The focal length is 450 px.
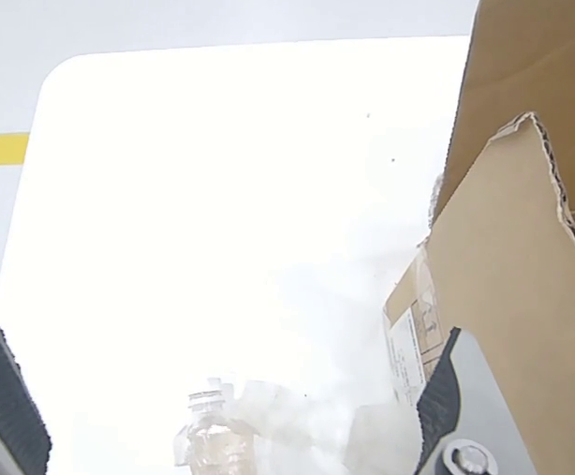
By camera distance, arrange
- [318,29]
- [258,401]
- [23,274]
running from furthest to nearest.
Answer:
[318,29]
[23,274]
[258,401]

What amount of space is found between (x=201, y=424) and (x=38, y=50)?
1385 mm

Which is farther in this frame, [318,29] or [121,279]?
[318,29]

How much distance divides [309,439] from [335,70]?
366 mm

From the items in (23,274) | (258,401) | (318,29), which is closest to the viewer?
(258,401)

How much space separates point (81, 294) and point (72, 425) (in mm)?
127

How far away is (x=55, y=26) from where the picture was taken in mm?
1364

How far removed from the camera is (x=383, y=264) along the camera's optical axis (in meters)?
0.420

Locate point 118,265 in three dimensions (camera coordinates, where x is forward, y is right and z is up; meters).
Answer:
(0.427, -0.166, -0.026)

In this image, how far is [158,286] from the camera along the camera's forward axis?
41.8 centimetres

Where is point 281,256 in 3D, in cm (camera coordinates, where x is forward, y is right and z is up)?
(42.6, -0.6, -1.8)

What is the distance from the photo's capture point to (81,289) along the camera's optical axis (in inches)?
16.51

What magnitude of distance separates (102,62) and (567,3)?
18.84 inches

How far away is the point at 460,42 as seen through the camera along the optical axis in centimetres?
50.0

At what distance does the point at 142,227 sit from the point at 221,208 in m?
0.081

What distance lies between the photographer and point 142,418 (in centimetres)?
37.1

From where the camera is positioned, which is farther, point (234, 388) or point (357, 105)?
point (357, 105)

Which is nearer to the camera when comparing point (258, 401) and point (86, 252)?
point (258, 401)

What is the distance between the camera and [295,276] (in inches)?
16.47

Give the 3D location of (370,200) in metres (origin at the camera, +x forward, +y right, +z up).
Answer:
(0.444, 0.076, 0.033)

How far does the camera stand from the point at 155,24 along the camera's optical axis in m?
1.341

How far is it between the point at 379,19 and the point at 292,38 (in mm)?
233

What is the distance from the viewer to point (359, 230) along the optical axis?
0.434 meters
